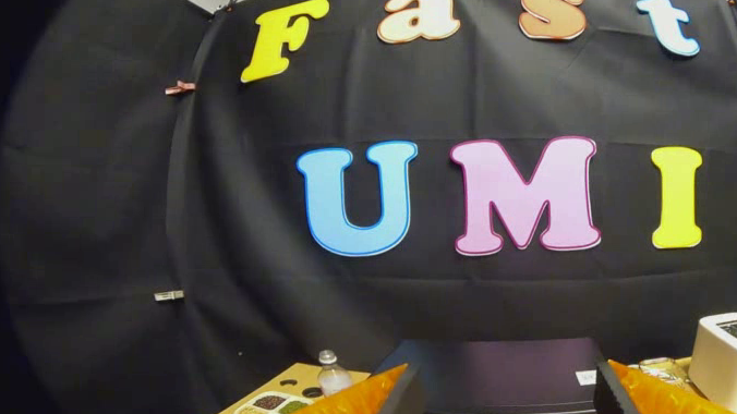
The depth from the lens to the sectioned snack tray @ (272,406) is 630mm.
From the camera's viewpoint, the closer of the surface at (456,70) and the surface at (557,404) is the surface at (557,404).
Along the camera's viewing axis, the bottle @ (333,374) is 549mm out.
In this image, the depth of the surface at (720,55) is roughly 596mm.
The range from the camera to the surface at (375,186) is 913mm.
